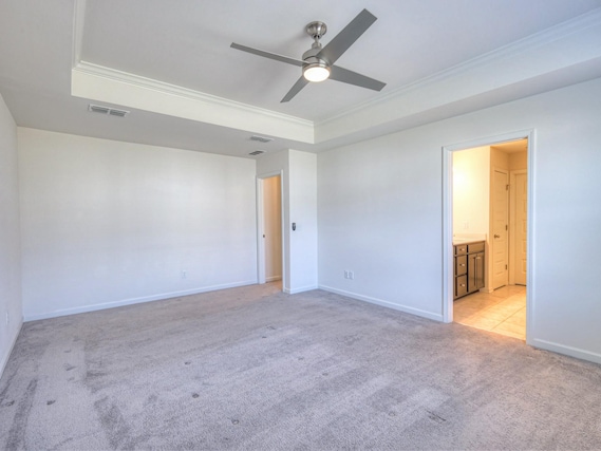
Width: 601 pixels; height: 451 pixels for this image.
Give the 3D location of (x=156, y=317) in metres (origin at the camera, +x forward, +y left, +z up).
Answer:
(4.10, 1.86, -1.19)

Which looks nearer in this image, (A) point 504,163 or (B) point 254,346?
(B) point 254,346

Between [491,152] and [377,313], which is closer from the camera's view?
[377,313]

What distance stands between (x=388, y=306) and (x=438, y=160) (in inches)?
81.7

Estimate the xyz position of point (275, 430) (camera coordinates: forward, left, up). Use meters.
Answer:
(1.90, 0.15, -1.24)

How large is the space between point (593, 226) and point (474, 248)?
2.37 metres

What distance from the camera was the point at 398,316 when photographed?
13.1ft

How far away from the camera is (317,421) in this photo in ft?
6.46

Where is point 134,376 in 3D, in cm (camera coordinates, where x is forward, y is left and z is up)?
(257, 135, -123)

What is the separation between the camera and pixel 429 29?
95.3 inches

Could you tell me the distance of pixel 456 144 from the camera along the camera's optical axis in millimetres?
3559

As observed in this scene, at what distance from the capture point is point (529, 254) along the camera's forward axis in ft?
9.89

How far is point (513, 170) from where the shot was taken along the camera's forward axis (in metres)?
5.73

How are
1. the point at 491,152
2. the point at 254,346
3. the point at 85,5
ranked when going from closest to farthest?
the point at 85,5 < the point at 254,346 < the point at 491,152

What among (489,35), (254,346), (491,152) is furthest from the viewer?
(491,152)

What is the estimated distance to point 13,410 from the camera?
213 cm

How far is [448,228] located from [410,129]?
1361 mm

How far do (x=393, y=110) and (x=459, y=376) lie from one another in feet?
9.26

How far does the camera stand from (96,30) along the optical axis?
7.87ft

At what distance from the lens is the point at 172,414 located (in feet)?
6.79

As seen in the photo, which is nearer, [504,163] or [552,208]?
[552,208]

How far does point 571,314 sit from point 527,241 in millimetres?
723

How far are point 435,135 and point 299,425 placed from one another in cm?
338
